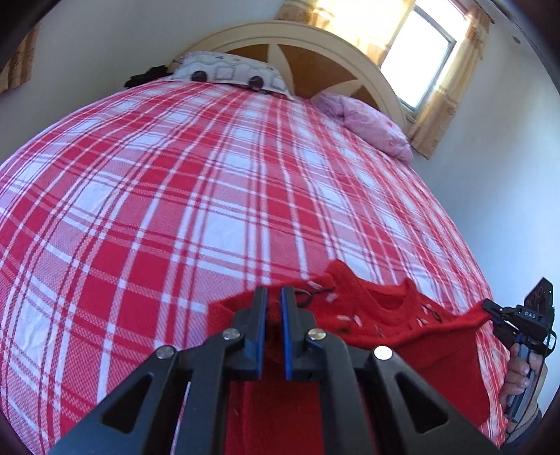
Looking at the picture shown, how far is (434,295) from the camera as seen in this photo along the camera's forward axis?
279mm

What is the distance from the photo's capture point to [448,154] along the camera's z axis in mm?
1338

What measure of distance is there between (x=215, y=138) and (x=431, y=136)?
5.577 ft

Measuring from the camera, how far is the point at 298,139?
511 millimetres

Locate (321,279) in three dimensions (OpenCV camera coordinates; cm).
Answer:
(4.4, 3.8, 19.2)

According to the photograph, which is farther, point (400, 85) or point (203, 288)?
point (400, 85)

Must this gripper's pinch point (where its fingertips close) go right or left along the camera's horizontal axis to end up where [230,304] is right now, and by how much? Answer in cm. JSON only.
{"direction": "left", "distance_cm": 3.2}

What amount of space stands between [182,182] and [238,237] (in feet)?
0.349

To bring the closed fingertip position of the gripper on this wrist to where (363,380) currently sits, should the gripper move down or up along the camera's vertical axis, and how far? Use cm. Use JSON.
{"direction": "down", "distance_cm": 1.8}

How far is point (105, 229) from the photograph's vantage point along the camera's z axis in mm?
160

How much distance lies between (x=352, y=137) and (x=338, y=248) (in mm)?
784

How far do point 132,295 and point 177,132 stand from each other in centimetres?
32.2

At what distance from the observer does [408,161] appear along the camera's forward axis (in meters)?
1.032

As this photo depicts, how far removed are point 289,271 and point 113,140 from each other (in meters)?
0.342

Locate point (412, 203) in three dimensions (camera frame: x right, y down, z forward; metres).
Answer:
(0.428, -0.106, 0.550)

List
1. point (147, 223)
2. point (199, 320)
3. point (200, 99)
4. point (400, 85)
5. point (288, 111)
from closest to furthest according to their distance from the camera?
1. point (199, 320)
2. point (147, 223)
3. point (200, 99)
4. point (288, 111)
5. point (400, 85)

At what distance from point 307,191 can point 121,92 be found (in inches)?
26.64

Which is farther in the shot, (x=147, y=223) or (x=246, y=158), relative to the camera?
(x=246, y=158)

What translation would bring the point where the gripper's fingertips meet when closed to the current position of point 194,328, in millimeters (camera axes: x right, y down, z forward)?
(-59, 33, 10)

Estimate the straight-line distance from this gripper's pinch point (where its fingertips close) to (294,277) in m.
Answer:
0.076

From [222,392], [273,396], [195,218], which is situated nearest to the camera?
[222,392]

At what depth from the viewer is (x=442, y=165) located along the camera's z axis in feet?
4.659

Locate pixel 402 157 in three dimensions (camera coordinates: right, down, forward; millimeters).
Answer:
(743, -464, 1007)

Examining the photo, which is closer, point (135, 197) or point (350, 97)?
point (135, 197)

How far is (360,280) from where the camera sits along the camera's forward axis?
0.735ft

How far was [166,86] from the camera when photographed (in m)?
0.556

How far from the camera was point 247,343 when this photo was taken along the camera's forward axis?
7.4cm
